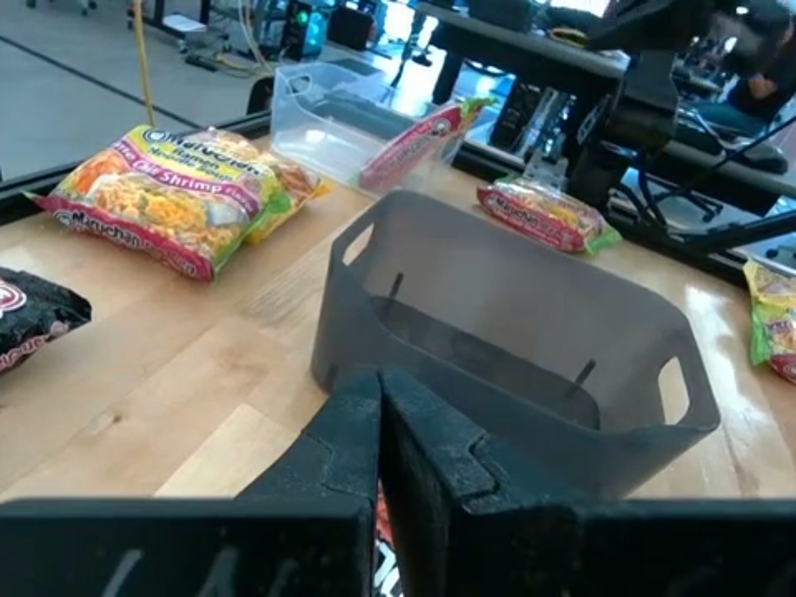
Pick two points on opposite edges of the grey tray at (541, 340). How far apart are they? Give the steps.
Real size ~ 18.8 cm
Opposite edges: (328, 273), (715, 427)
Size in the image = sqrt((715 - 328)**2 + (427 - 273)**2) = 417 px
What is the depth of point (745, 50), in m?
0.393
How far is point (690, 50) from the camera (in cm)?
43.5
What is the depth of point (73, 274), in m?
0.328
